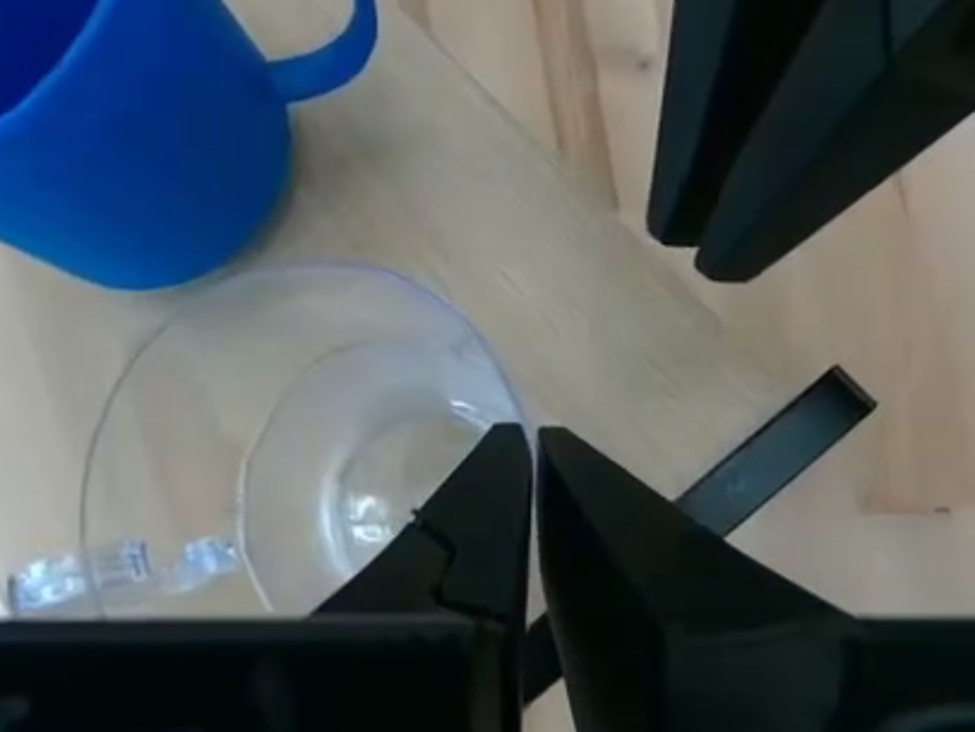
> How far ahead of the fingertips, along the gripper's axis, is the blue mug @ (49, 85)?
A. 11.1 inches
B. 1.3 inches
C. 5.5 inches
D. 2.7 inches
D.
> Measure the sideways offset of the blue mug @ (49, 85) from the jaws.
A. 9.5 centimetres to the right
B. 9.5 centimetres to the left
B.
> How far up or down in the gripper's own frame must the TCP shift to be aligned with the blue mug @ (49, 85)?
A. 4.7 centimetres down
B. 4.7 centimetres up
B.
